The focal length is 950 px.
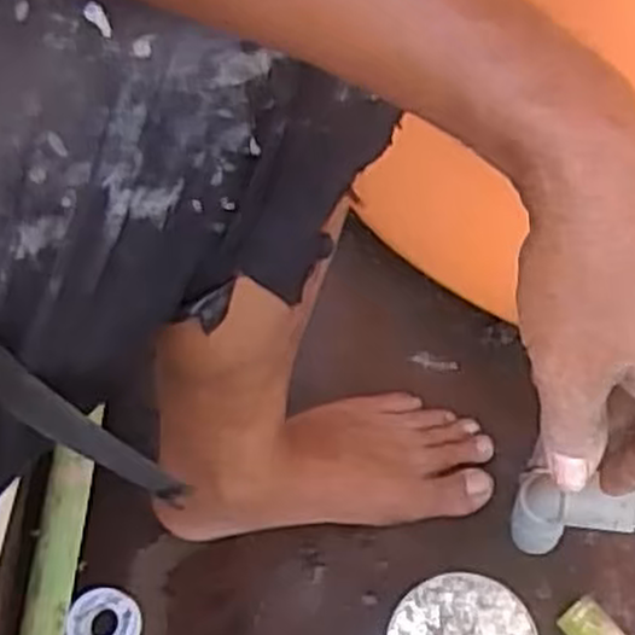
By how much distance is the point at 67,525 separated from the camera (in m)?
0.730

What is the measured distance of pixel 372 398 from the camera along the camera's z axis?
760 mm

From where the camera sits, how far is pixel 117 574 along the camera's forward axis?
74.1 centimetres

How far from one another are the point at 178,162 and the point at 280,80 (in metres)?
0.051

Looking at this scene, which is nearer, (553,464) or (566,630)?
(553,464)

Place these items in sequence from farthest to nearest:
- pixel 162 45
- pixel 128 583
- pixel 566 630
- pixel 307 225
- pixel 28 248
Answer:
pixel 128 583 > pixel 566 630 > pixel 307 225 > pixel 28 248 > pixel 162 45

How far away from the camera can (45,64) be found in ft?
1.202

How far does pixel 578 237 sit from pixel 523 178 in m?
0.026

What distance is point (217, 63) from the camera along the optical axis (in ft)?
1.179

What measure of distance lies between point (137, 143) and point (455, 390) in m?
0.464

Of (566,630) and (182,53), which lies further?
(566,630)

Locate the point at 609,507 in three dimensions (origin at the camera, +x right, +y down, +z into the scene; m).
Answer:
(0.167, 0.109, 0.533)

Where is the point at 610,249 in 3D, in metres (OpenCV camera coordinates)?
(0.095, -0.022, 0.303)

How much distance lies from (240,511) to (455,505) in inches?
6.38

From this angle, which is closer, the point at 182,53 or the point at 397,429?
the point at 182,53

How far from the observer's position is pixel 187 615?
729mm

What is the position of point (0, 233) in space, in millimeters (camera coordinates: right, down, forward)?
(-129, -34, 400)

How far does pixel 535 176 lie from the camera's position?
30.4 cm

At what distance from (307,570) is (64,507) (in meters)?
0.191

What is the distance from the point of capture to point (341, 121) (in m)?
0.420

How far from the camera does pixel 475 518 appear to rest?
72.6 centimetres

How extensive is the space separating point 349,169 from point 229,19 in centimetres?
13.5

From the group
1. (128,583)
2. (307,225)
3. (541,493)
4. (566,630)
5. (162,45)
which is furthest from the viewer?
(128,583)
